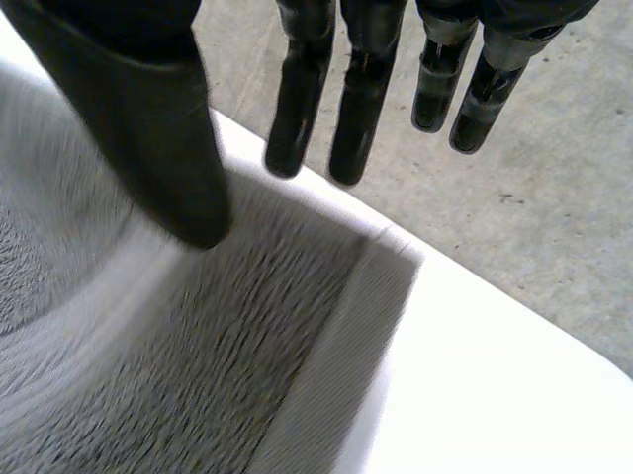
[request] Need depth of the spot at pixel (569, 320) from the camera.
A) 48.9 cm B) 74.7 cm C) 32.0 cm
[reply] A)
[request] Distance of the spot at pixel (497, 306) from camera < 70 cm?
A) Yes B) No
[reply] A)
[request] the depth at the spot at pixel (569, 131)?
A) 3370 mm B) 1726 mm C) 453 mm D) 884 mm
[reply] C)
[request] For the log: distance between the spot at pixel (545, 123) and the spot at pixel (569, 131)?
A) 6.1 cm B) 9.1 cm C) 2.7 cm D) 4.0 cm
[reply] C)
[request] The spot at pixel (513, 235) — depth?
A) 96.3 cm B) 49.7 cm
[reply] B)
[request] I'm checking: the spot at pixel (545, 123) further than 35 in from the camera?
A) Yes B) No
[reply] B)
